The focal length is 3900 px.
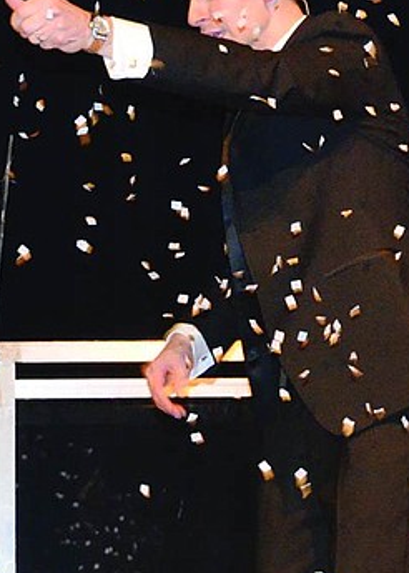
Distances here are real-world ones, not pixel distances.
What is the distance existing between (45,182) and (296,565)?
2.53 m

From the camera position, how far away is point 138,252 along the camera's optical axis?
832cm

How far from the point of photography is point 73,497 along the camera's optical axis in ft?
24.4

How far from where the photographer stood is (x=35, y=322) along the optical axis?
27.1ft

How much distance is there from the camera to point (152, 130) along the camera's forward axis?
27.5ft

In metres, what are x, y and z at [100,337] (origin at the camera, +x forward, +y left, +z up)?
(8.27, 0.22, -0.11)

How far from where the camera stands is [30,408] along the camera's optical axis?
24.4ft

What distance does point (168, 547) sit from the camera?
7525 mm

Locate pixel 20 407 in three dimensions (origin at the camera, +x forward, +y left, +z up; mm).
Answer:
(7412, 349, -229)

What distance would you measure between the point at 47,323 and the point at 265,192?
7.77ft

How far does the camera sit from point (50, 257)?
8.30 meters

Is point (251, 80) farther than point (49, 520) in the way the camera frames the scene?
No

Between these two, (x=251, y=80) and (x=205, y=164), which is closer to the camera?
(x=251, y=80)

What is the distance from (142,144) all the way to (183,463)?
1031 millimetres

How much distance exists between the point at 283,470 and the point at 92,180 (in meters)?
2.43

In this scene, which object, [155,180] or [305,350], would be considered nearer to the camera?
[305,350]

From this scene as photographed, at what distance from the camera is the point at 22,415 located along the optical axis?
741cm

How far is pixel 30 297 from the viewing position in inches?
326

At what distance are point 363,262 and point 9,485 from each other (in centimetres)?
174

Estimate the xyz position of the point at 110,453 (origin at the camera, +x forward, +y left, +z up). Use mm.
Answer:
(7502, 181, -321)

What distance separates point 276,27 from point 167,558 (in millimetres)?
1733
